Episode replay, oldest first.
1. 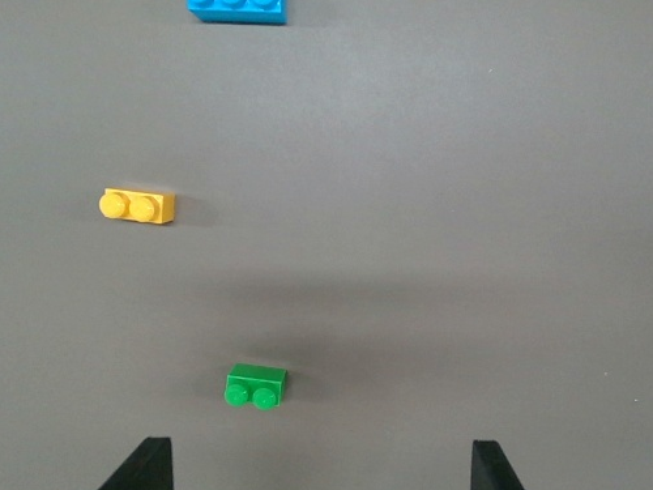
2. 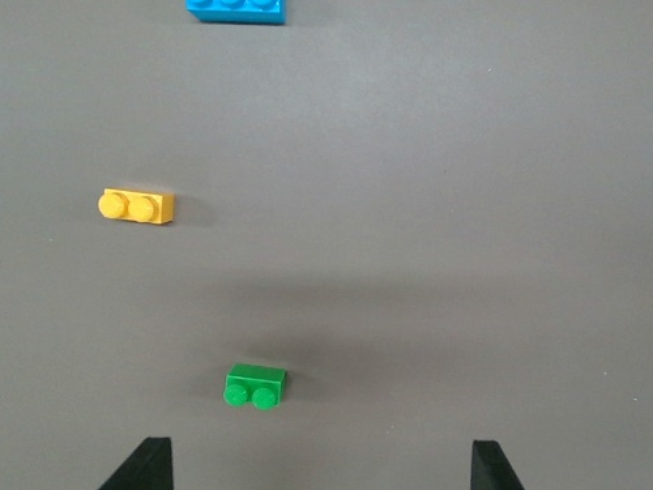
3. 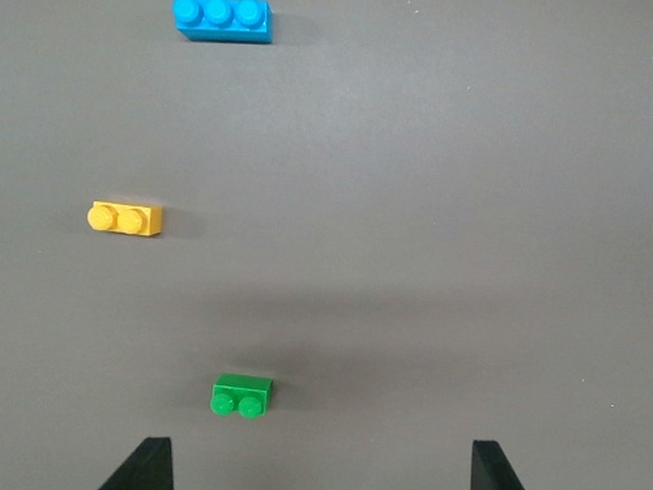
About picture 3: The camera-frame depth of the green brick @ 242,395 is 590 mm.
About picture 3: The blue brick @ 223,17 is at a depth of 527 mm.
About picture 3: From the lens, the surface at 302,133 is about 587 mm away.
